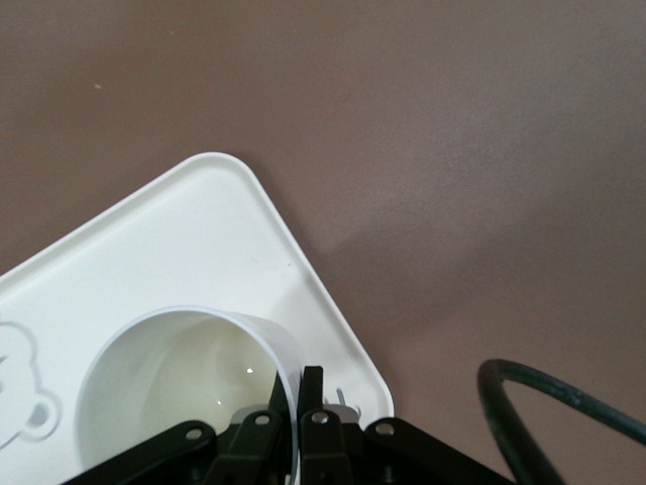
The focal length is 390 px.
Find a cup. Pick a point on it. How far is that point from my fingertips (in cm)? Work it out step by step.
Where the fingertips would meet: at (299, 386), depth ≈ 16.4 cm
Cup: at (180, 364), depth ≈ 19.4 cm
Forward = object depth − fingertip depth = 19.4 − 16.4 = 3.0 cm
Right of the fingertips ≈ -6.2 cm
Down from the fingertips ≈ 0.0 cm
Straight-line distance = √(forward² + right² + down²) = √(3.0² + (-6.2)² + 0.0²) = 6.9 cm
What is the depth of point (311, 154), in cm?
26.7
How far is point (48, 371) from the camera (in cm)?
25.3
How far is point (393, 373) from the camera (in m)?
0.253
